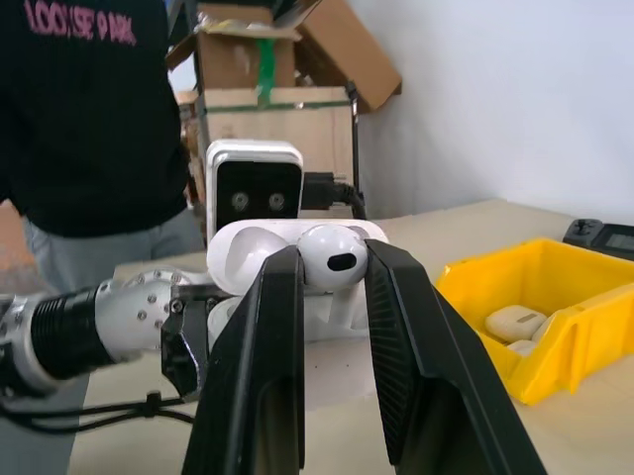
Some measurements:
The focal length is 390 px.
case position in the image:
(247, 252)
